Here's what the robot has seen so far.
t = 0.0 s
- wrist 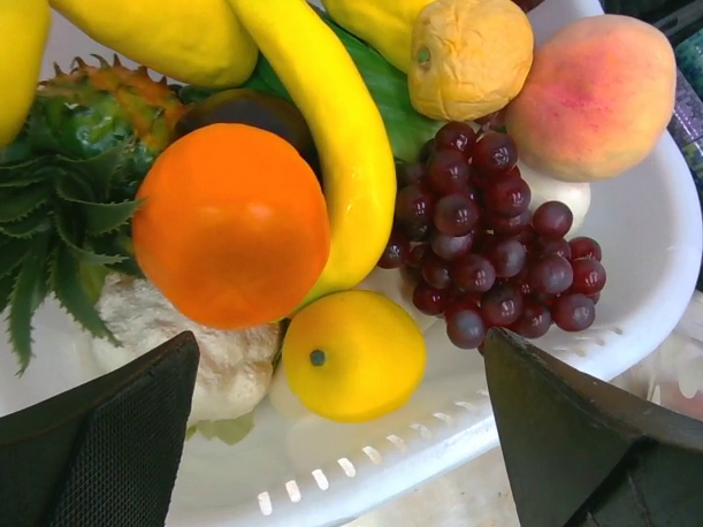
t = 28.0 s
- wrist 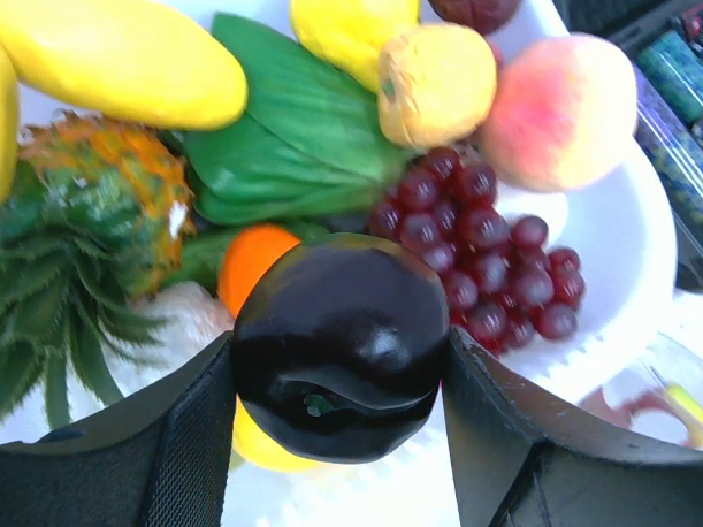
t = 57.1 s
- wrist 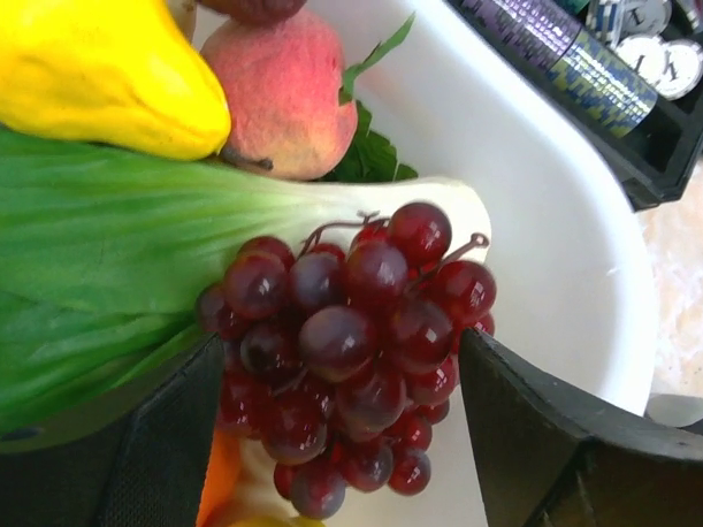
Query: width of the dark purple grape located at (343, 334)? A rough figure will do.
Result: 2cm
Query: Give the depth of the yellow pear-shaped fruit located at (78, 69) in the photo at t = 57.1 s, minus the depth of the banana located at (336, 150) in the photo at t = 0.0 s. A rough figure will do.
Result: -8cm
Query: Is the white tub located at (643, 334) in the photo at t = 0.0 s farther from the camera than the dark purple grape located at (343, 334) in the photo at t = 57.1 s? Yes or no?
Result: yes
